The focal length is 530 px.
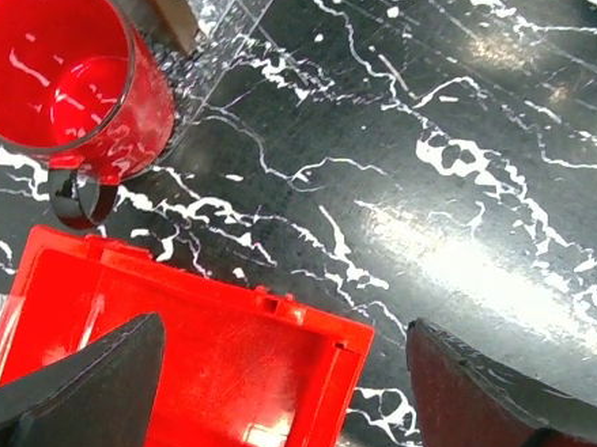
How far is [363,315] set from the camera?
0.32m

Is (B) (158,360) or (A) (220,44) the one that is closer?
(B) (158,360)

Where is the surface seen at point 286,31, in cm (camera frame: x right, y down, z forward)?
(-0.8, -12.0, 34.3)

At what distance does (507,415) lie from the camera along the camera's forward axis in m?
0.08

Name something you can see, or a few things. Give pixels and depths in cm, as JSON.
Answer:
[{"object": "red cup", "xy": [63, 67], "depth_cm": 31.8}]

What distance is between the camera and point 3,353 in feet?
0.81

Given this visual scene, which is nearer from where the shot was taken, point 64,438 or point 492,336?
point 64,438

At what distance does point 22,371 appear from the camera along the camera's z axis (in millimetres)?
265

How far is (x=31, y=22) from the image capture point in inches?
11.01

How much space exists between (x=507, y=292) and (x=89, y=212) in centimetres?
24.8

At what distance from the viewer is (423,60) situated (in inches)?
13.28

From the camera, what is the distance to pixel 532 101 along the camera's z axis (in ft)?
1.09

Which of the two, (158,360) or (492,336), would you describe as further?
(492,336)

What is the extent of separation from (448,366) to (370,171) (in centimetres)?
23.0

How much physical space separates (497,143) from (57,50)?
265mm

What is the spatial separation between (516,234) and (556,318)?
0.06 meters

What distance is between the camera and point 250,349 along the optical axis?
31.7 cm

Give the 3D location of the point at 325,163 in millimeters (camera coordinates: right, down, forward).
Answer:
(17, -37, 333)
